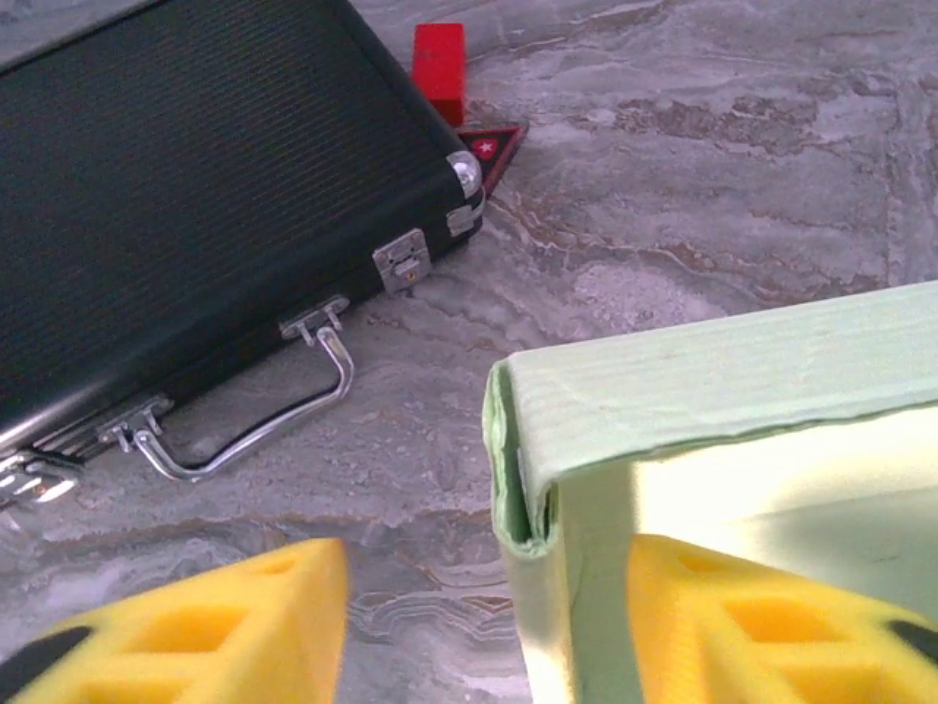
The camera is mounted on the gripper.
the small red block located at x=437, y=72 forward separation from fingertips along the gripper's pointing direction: 29.9 cm
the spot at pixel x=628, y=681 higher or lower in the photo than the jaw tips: Lower
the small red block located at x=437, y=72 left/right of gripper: Left
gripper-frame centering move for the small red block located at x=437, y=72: Left 2.7 cm, up 7.5 cm
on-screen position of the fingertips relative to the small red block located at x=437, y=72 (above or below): Below
